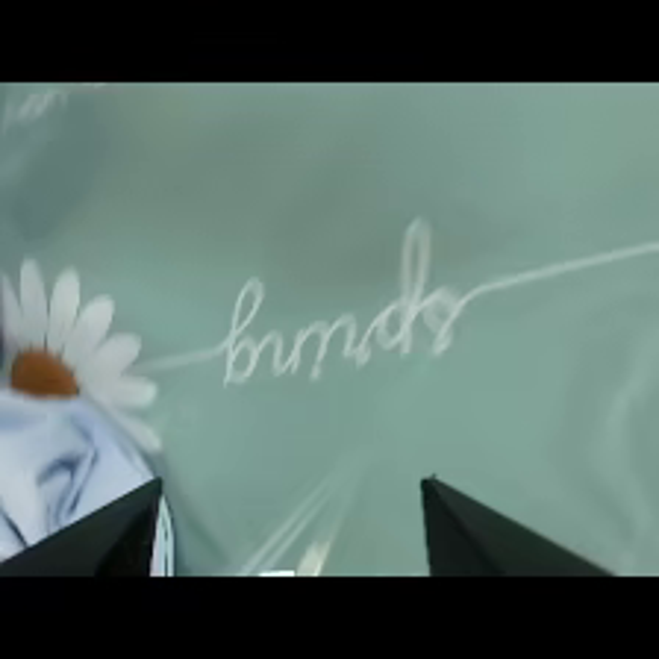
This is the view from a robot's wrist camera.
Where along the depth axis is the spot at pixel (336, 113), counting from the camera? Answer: ~24.1 centimeters.
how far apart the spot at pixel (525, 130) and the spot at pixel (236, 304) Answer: ~12.4 centimeters.
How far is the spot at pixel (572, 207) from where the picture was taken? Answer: ~21.5 centimeters.
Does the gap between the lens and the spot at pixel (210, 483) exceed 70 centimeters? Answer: No.
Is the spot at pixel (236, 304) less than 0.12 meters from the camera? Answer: No.
